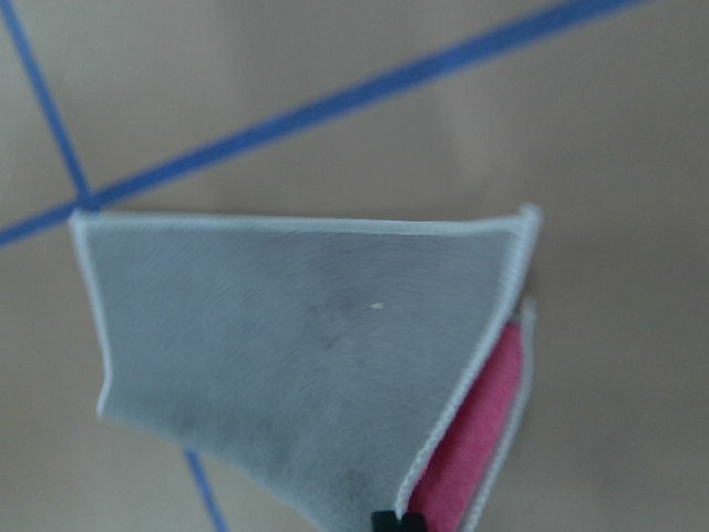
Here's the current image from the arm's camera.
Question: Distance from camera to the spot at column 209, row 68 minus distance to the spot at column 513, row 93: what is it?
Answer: ~43 mm

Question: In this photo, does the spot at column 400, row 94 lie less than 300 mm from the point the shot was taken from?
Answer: yes

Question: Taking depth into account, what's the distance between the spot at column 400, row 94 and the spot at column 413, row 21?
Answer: ~28 mm

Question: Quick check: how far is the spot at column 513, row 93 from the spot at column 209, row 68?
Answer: ~139 mm

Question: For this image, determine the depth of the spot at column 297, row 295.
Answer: ~256 mm

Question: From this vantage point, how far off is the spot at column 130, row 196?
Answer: ~276 mm

